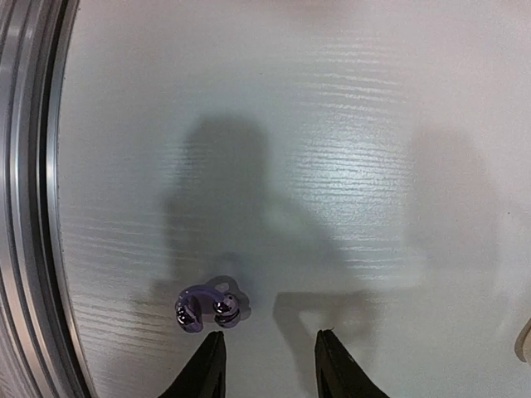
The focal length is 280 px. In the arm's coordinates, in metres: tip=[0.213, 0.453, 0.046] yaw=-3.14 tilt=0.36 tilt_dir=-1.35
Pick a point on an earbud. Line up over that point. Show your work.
Earbud: pixel (226, 304)
Spot straight below the gripper: (275, 302)
Gap right in the image ≈ -0.022 m
Gap up in the image ≈ 0.002 m
Image right, in the arm's axes = (cos(yaw), sin(yaw)) = (cos(-3.14), sin(-3.14)) = (-1.000, -0.002)
Image up, in the arm's axes = (-sin(yaw), cos(yaw)) = (0.002, -1.000)
Move = gap right × image right + gap up × image up = -0.022 × (-1.000, -0.002) + 0.002 × (0.002, -1.000) = (0.022, -0.002) m
Goal = tip + move = (0.213, 0.453) + (0.022, -0.002) = (0.235, 0.451) m
Distance to move = √(0.022² + (-0.002)²) = 0.022 m
Lined up before moving (within 0.02 m)? 0.022 ≥ 0.02, so no
